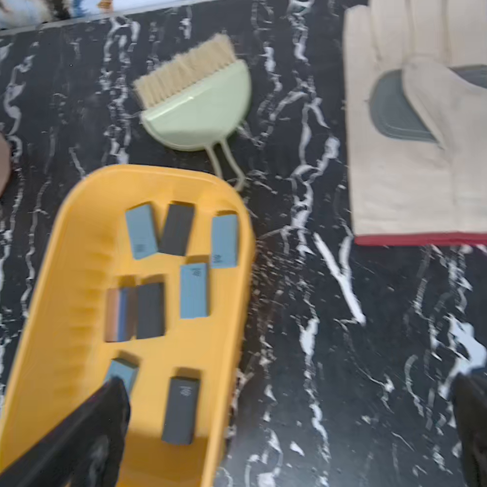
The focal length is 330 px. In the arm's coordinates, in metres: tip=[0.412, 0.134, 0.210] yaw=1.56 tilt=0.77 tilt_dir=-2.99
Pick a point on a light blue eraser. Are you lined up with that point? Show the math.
Light blue eraser: pixel (140, 222)
Where the gripper would land if lowered vertically: (329, 340)
Gap right in the picture ≈ -0.176 m
Gap up in the picture ≈ 0.095 m
Picture right, in the arm's axes = (cos(yaw), sin(yaw)) = (cos(1.56), sin(1.56)) = (0.011, 1.000)
Picture up, in the arm's axes = (-sin(yaw), cos(yaw)) = (-1.000, 0.011)
Move = gap right × picture right + gap up × picture up = -0.176 × (0.011, 1.000) + 0.095 × (-1.000, 0.011) = (-0.097, -0.175) m
New position = tip + move = (0.412, 0.134) + (-0.097, -0.175) = (0.315, -0.041) m
Length of the move = √((-0.097)² + (-0.175)²) = 0.200 m
Lined up (within 0.02 m)? 0.200 ≥ 0.02, so no
